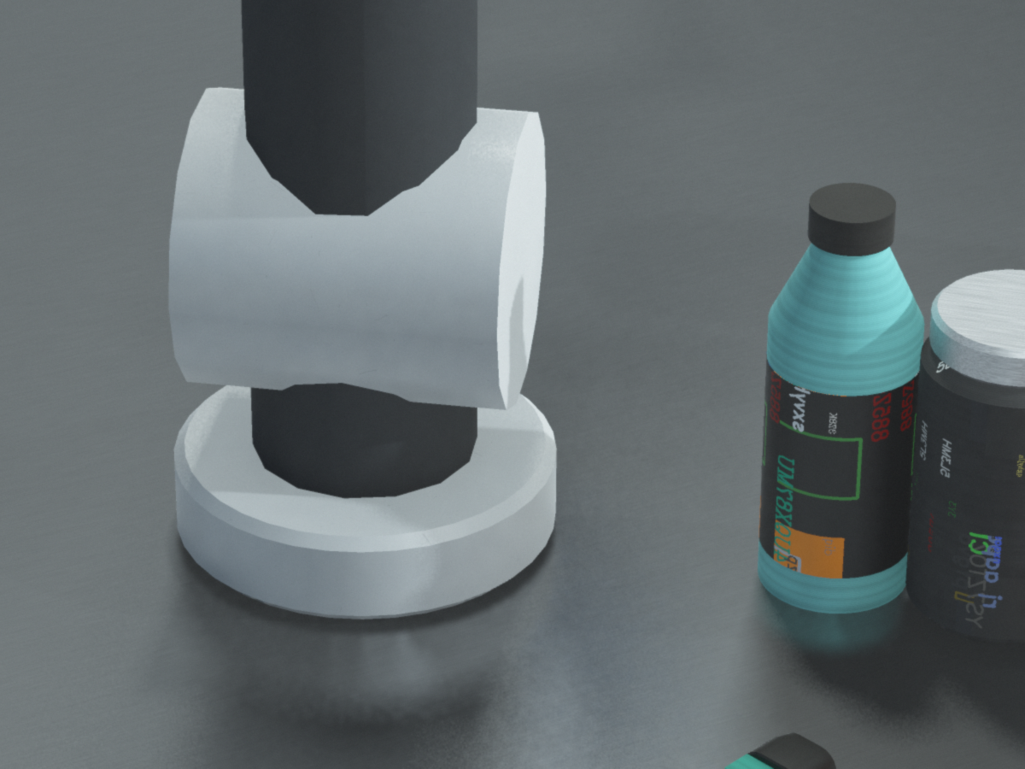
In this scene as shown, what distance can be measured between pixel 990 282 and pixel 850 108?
40.0 centimetres

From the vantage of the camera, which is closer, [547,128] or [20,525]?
[20,525]

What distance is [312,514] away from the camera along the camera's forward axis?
1423 mm

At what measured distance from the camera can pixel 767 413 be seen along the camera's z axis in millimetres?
1415

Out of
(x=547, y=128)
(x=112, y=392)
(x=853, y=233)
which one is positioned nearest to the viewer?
(x=853, y=233)

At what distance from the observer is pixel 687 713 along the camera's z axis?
4.524 ft

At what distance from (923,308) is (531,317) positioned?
0.770 ft

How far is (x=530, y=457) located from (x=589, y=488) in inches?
2.16

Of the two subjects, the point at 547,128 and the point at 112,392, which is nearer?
the point at 112,392

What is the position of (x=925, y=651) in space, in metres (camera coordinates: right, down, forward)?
(0.146, 0.094, 1.412)

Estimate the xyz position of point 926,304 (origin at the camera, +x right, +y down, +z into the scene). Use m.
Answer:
(0.169, -0.033, 1.630)

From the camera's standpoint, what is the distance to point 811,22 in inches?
73.35

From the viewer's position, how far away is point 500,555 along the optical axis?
1.435 metres

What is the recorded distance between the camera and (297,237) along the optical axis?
4.517ft

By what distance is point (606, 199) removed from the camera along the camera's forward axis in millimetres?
1709

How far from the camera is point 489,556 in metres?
1.430

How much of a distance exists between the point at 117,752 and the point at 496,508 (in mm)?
168
